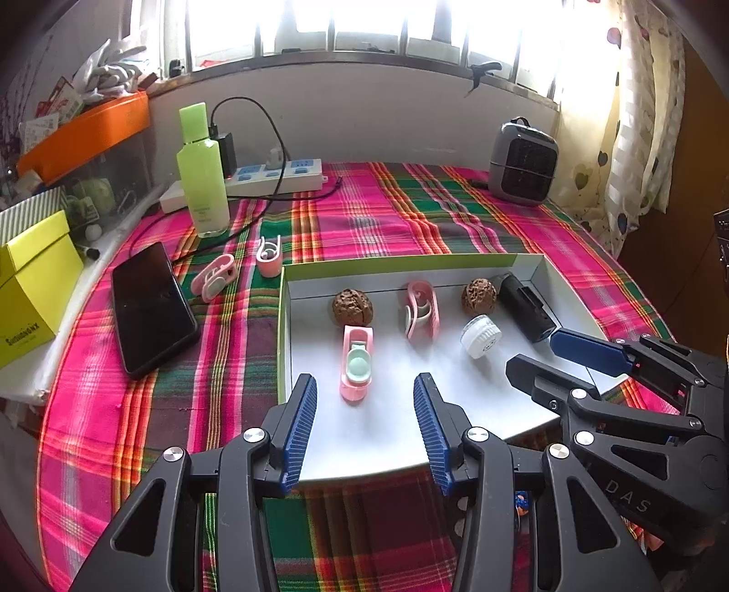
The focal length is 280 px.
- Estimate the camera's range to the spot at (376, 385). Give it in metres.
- 0.17 metres from the camera.
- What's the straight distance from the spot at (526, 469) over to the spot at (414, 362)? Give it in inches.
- Somewhere around 5 inches.
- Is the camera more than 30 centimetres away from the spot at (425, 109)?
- yes
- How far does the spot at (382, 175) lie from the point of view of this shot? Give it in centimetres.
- It's roughly 42 centimetres from the lens.
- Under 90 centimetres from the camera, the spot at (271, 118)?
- yes
